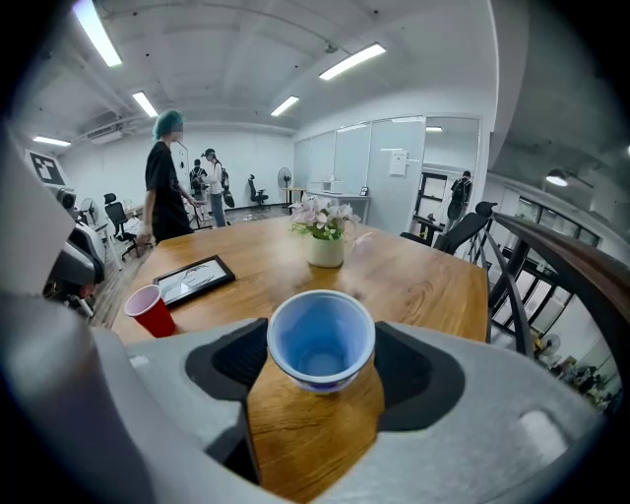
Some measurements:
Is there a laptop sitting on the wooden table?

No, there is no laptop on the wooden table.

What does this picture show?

A gripper holds a cup over a wooden table with a flower pot, another cup and a black-framed item on it, in a bright office with people in the background.

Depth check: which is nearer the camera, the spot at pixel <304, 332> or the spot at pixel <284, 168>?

the spot at pixel <304, 332>

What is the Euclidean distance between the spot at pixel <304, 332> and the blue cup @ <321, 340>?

about 0.7 in

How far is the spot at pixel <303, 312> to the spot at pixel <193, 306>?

about 11.5 in

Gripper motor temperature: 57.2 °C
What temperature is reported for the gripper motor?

The gripper motor temperature is 57.2 °C.

